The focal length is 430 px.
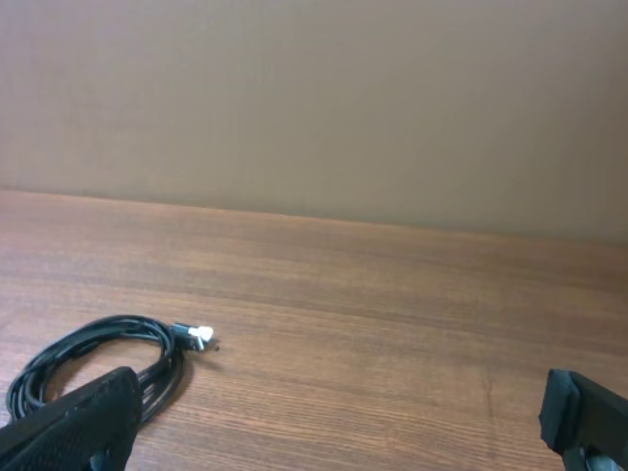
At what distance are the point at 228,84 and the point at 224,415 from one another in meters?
0.450

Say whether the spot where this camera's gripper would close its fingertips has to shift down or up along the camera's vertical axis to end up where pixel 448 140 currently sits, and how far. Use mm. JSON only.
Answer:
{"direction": "up", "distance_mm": 166}

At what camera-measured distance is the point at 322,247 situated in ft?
1.837

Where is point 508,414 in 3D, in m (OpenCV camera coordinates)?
(0.149, 0.137, 0.313)

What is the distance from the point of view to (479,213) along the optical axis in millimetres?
606

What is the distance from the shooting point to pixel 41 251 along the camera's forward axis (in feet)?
1.806

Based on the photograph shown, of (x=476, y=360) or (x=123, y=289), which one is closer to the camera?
(x=476, y=360)

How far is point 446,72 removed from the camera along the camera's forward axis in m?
0.537

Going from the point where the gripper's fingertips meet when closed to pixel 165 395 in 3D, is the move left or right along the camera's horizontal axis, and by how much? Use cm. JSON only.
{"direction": "left", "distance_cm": 12.1}

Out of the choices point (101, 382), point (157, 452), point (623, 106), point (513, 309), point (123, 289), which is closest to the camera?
point (101, 382)

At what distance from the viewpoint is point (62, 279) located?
493 mm

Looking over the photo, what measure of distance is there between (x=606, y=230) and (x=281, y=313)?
1.583 feet

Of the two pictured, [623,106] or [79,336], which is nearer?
[79,336]

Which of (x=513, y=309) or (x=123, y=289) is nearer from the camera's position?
(x=513, y=309)

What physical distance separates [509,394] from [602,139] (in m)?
0.393

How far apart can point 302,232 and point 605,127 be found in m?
0.426

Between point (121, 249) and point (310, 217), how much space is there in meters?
0.258

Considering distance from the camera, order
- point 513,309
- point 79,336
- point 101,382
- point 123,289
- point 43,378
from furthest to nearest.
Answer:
point 123,289
point 513,309
point 79,336
point 43,378
point 101,382

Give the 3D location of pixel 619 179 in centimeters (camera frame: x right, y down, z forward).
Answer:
(41.8, -7.6, 54.4)

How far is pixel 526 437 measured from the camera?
0.964ft

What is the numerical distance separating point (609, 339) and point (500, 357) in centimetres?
12.1

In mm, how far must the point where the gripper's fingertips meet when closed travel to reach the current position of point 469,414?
266

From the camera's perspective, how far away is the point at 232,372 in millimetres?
360

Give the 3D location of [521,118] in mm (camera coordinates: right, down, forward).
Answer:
(275, -156, 540)

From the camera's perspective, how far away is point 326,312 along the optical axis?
1.424ft

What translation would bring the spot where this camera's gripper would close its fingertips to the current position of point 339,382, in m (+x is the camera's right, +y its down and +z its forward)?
(0.014, 0.086, 0.252)

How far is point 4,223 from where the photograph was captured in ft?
2.057
